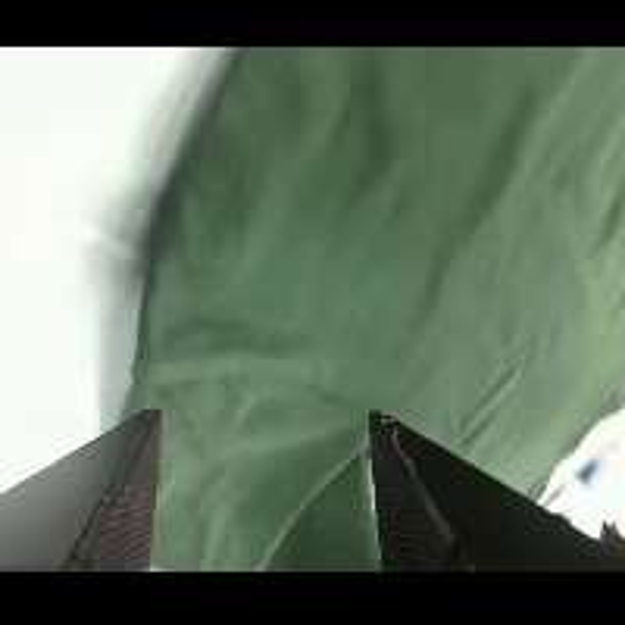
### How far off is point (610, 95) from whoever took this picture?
about 0.34 metres

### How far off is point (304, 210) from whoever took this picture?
about 0.24 metres

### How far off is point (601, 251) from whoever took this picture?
about 0.45 metres

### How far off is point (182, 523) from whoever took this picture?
about 0.30 metres

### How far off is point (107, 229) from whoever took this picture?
about 0.19 metres

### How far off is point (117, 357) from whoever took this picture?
about 0.22 metres

